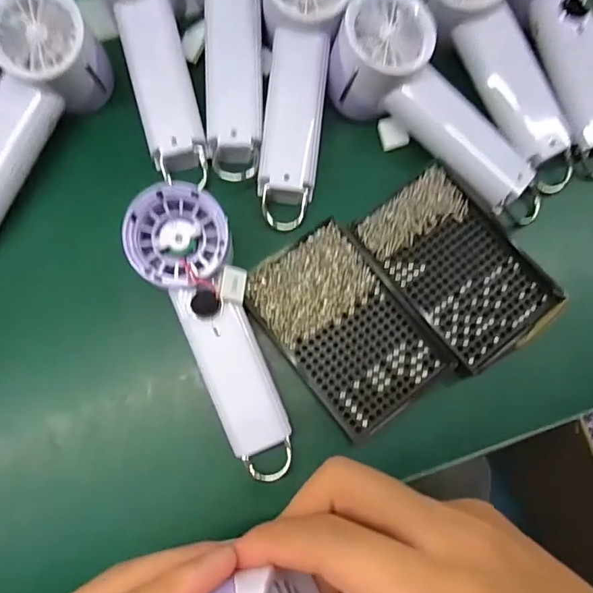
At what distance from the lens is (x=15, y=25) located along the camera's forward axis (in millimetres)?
316

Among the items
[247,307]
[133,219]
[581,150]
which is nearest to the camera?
[133,219]

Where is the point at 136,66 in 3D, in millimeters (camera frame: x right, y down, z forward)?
(-115, -164, 336)

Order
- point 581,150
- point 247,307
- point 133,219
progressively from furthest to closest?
1. point 581,150
2. point 247,307
3. point 133,219

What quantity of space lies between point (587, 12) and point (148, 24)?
0.316 metres

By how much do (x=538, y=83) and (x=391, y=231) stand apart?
152mm

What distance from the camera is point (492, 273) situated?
1.086 feet

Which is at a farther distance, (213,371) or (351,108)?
(351,108)

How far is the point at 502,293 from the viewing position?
32.8cm

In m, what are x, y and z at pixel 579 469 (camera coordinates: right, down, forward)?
(0.402, 0.246, 0.636)

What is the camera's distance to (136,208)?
0.286m

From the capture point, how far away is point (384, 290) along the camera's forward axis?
1.076 ft

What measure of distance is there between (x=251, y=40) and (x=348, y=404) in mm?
274

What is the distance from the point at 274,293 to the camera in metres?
0.319

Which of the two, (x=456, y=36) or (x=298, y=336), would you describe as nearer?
(x=298, y=336)

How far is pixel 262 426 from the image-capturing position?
0.973ft

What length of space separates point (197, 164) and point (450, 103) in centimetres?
18.9

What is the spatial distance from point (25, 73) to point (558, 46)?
385 millimetres

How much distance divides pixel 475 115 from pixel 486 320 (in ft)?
0.481

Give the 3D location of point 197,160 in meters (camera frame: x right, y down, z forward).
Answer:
(-0.075, -0.101, 0.349)

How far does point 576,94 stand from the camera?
35.9 cm

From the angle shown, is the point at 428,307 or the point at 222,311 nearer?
the point at 222,311

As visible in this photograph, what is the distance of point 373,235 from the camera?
332 millimetres
